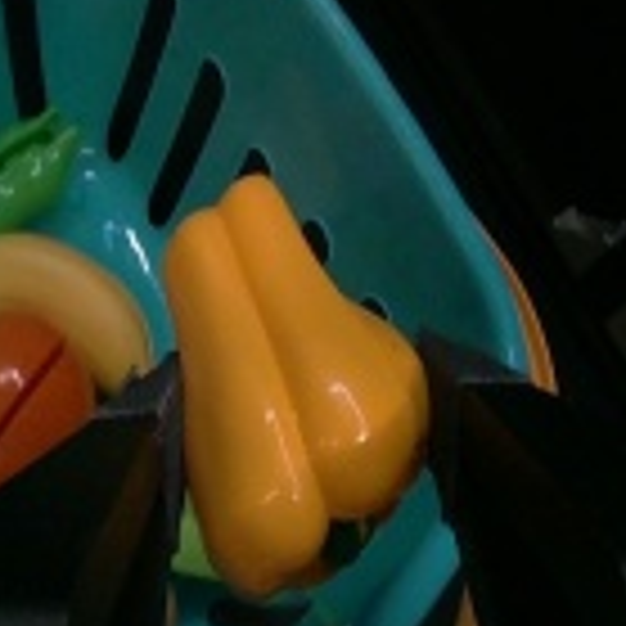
(1) How far from the camera would you say point (29, 556) is? No need to be exact.
Solution: approx. 8 cm
(2) what is distance of point (141, 416) to the camera
No need to be exact.
Solution: approx. 11 cm
(3) What's the distance to point (533, 511) from the camera position? No need to be exact.
Solution: approx. 10 cm
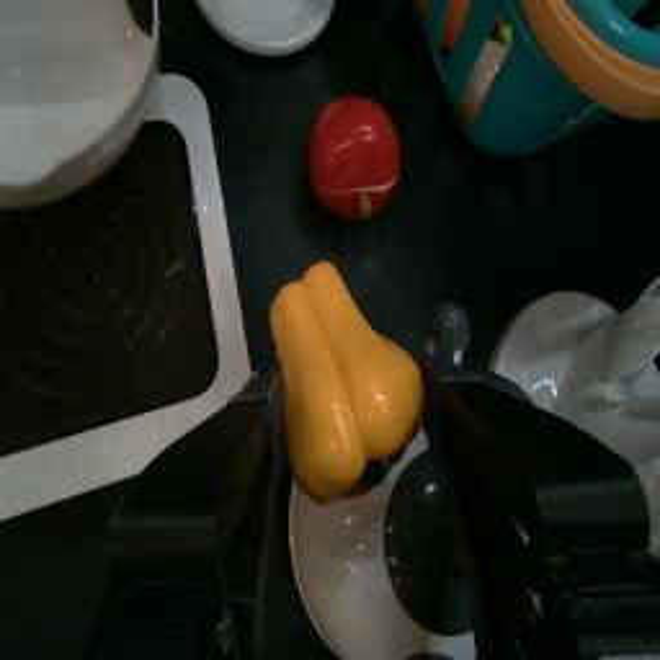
(4) How far from the camera would you say point (612, 563) is? No need to be exact.
Solution: approx. 7 cm
(5) what is distance of point (524, 483) to the camera
No need to be exact.
Solution: approx. 8 cm
(6) What's the distance to point (473, 426) from the camera position? No need to be exact.
Solution: approx. 10 cm
